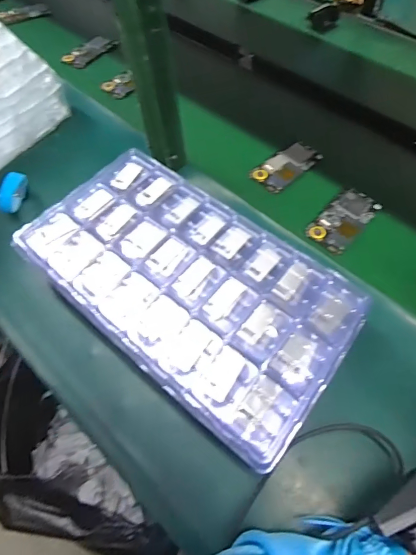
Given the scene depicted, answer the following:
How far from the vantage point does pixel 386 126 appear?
654 mm

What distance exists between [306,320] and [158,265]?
0.601 ft

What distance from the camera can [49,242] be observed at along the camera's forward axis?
0.480m

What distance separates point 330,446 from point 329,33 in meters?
0.874

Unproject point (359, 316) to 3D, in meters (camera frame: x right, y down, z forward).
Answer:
(0.162, 0.041, 0.395)

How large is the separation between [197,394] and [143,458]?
0.111 metres

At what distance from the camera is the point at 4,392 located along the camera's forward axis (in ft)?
2.285

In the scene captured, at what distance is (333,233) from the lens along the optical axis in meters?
0.546

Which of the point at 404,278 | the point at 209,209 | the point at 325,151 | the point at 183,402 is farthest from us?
the point at 325,151

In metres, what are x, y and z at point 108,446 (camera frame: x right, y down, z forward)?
(-0.105, 0.178, 0.443)

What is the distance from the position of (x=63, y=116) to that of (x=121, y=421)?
544mm

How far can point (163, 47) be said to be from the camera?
421 millimetres

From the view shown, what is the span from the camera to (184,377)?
39.6 cm

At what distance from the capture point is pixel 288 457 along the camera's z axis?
0.436 m

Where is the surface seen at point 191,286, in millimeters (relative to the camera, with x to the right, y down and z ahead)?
(-17, 8, 445)

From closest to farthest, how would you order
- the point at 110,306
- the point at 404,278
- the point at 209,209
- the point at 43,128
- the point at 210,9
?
the point at 110,306, the point at 209,209, the point at 404,278, the point at 43,128, the point at 210,9

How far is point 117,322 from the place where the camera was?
1.404 feet

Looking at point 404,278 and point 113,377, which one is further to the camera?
point 404,278

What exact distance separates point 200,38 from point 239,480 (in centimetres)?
82.7

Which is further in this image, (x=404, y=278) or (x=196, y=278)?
(x=404, y=278)

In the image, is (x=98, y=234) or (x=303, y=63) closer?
(x=98, y=234)

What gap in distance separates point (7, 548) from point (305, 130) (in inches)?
47.16

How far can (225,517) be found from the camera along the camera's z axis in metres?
0.399
